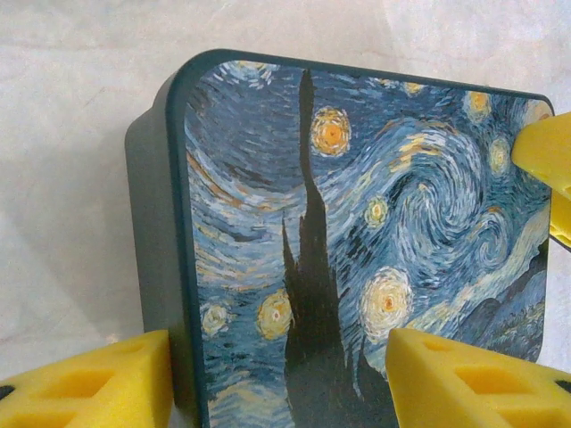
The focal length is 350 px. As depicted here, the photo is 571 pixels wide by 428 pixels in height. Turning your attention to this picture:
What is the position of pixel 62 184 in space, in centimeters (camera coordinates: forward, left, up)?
(12.1, 7.6, 1.1)

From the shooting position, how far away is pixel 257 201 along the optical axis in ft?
0.249

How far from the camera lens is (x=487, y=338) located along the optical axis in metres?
0.130

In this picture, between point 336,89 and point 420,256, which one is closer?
point 336,89

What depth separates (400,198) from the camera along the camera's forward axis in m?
0.100

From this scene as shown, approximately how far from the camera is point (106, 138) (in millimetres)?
127

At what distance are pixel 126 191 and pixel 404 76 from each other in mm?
103

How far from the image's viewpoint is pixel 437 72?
0.224 meters

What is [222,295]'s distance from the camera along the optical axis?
7.3 cm

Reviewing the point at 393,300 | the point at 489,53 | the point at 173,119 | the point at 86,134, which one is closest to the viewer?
the point at 173,119

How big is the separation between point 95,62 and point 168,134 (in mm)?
81

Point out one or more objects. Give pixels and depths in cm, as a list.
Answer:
- lid [357, 223]: 9.2 cm

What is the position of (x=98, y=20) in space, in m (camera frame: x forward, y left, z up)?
(0.122, 0.064, 0.069)

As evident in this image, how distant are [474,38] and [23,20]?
26.1cm

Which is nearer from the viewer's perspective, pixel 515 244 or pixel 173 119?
pixel 173 119

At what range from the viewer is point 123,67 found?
5.03 inches

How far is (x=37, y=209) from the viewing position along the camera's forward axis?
0.118 m

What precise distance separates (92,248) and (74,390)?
0.068 metres
